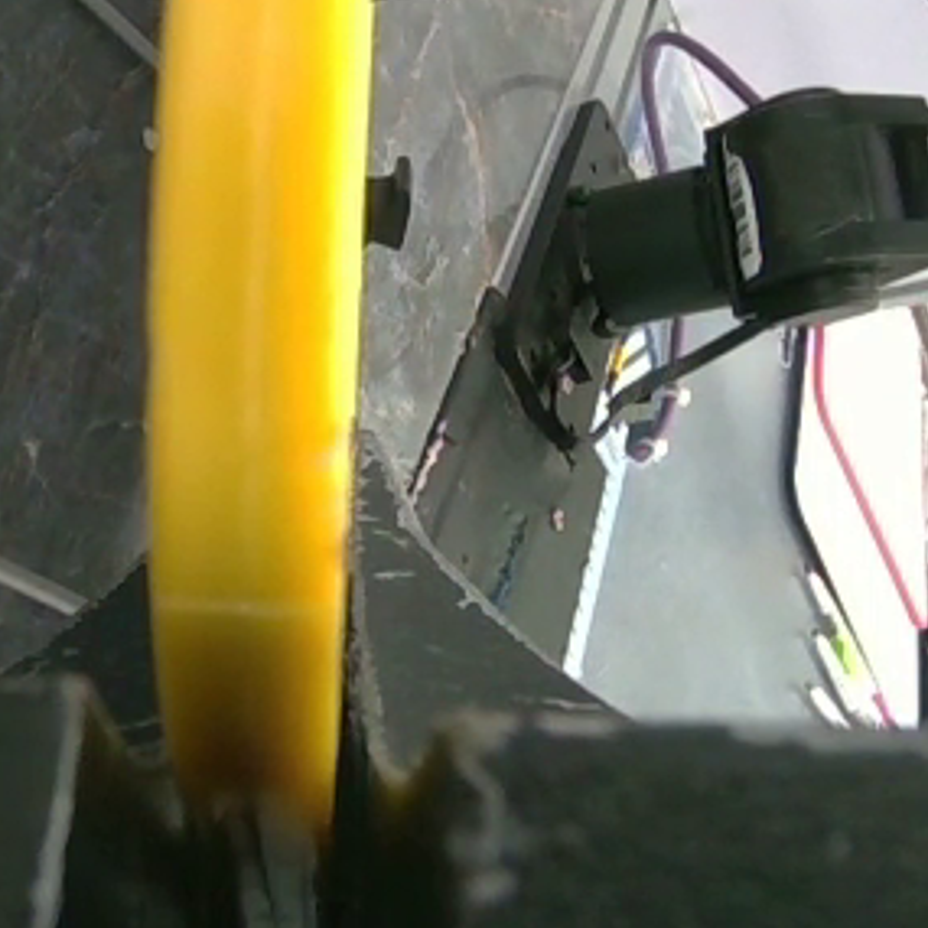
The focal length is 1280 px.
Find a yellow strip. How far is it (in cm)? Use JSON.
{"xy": [265, 47], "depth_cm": 6.3}
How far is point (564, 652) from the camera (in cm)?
49.4
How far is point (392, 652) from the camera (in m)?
0.08
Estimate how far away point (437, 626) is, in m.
0.09
